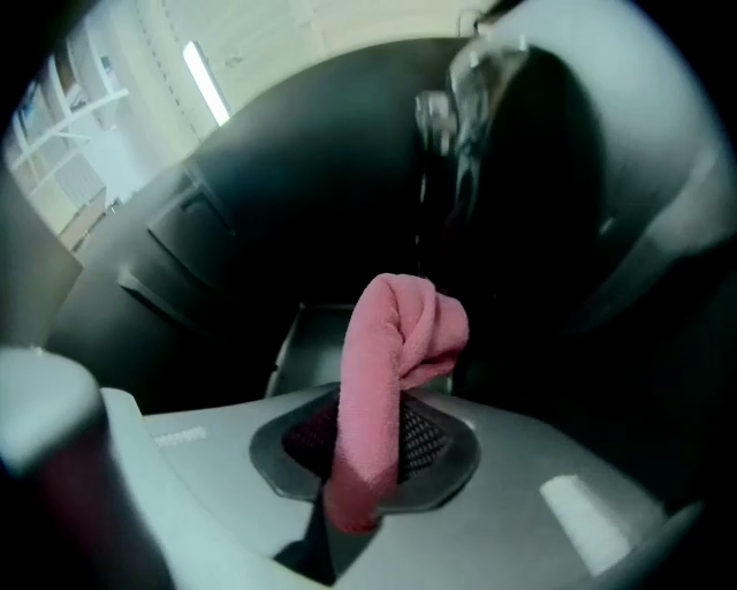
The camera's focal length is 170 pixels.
What distance is the cloth at (394, 345) from the camera at? (Unit: centimeters) Answer in JSON. Answer: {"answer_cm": 8.6}
Would the surface at (363, 454) be farther from the viewpoint than the surface at (438, 349)? Answer in JSON. Answer: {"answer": false}
What's the spatial distance between the surface at (412, 398) and the cloth at (394, 345)? (Unit: centimeters) Answer in JSON. Answer: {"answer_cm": 2.8}
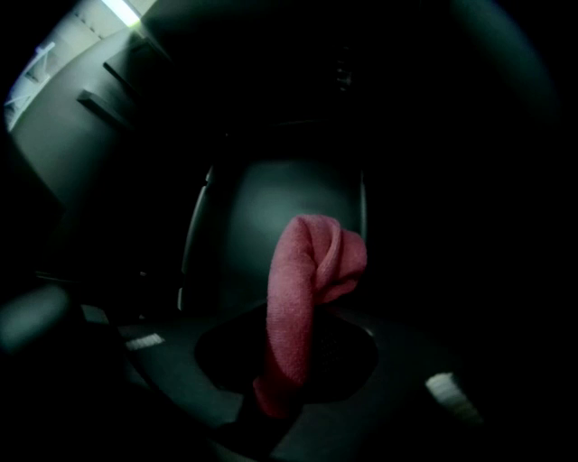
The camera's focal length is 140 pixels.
What distance is the dark fridge at (271, 198) from the camera at? (Unit: centimeters) Answer in JSON. Answer: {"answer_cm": 19.8}
Would the surface at (282, 187) be farther from the viewpoint than the red cloth at (302, 280)? Answer in JSON. Answer: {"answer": true}
What's the spatial distance between the red cloth at (302, 280) and the dark fridge at (271, 198)? (Unit: centimeters) Answer in JSON. Answer: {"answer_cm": 15.0}
